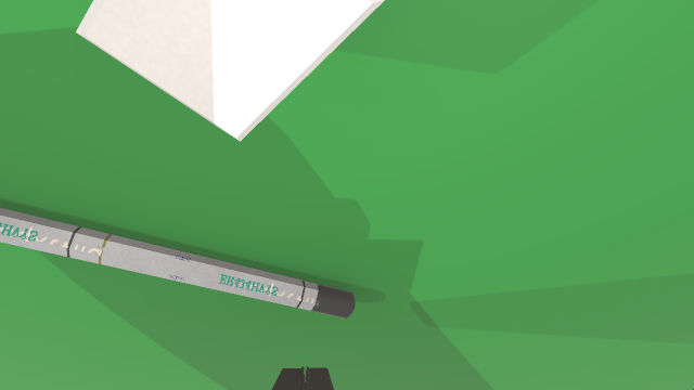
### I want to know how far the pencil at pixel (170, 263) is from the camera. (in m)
0.122

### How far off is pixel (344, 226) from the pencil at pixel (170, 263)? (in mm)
49

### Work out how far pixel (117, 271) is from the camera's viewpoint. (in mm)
136

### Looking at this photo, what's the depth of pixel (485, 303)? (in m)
0.148

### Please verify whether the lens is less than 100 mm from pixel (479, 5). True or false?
True.

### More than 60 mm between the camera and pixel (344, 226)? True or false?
True.

